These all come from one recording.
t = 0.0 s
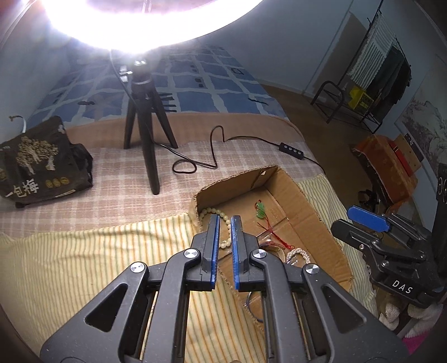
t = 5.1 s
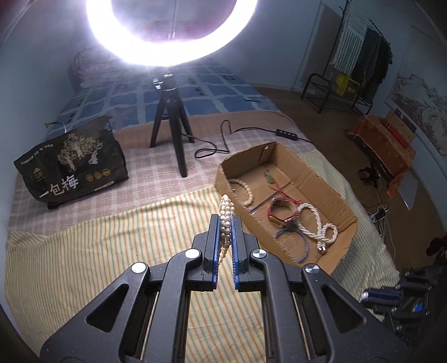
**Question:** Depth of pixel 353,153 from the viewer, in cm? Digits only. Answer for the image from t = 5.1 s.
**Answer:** 118.8

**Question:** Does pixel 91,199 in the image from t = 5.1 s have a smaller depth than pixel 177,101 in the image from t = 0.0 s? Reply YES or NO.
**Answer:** YES

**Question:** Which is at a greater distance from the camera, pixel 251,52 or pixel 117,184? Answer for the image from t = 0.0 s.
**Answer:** pixel 251,52

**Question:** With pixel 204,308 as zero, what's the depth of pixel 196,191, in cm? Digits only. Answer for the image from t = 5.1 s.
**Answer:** 12.7

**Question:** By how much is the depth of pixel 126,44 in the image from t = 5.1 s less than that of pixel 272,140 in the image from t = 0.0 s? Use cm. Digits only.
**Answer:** 28.1

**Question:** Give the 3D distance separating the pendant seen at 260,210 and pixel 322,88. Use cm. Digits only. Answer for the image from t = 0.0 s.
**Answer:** 180.5

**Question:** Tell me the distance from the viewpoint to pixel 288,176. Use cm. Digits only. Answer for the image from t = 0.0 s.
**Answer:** 27.8

